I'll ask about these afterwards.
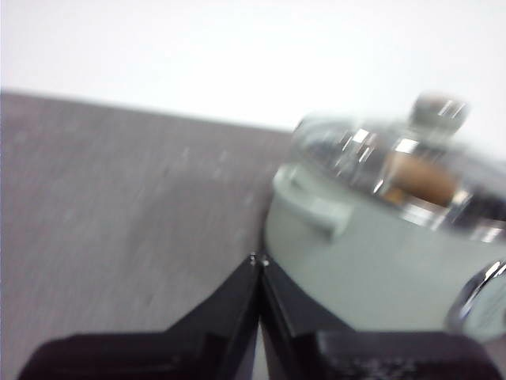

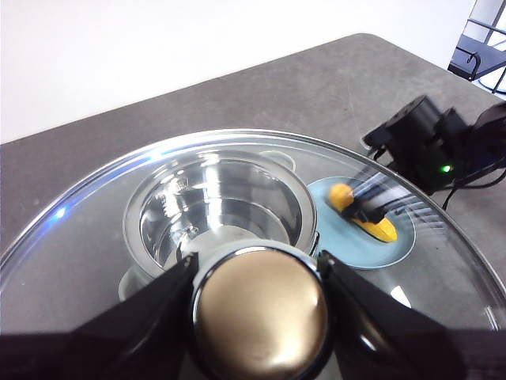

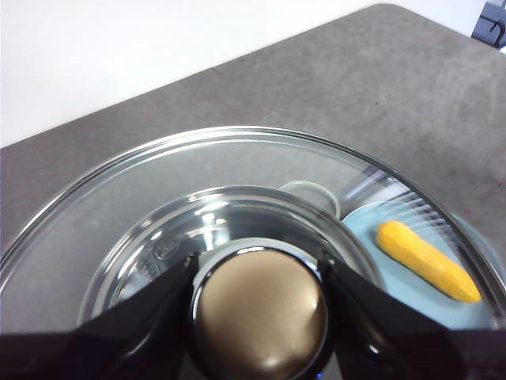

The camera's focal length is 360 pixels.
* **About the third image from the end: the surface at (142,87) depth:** 73.5 cm
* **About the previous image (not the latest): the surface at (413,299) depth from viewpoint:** 52.0 cm
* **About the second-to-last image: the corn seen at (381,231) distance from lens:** 57.0 cm
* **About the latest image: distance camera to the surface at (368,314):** 8.7 cm
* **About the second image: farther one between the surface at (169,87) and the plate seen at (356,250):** The surface at (169,87)
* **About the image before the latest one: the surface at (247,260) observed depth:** 10.6 cm
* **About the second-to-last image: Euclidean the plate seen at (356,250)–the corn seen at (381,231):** 5.0 cm
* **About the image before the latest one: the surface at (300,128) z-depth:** 79.4 cm
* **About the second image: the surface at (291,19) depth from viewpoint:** 96.8 cm
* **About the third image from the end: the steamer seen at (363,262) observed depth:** 26.8 cm
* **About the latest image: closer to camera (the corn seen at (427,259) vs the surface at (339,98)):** The corn seen at (427,259)
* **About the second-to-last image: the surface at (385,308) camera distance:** 8.9 cm
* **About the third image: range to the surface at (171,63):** 69.3 cm
